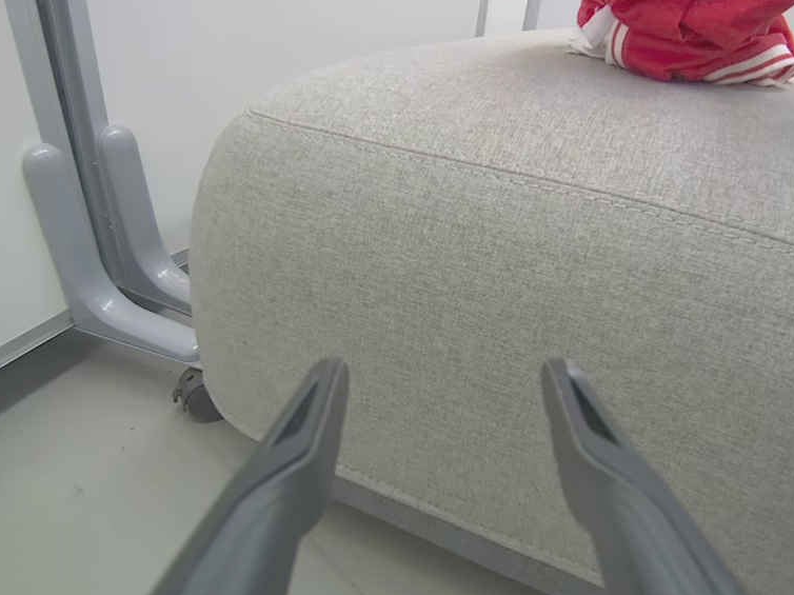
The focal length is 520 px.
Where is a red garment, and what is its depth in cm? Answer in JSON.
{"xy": [693, 25], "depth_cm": 28.8}
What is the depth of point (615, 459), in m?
0.076
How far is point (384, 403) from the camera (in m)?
0.298
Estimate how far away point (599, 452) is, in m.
0.078
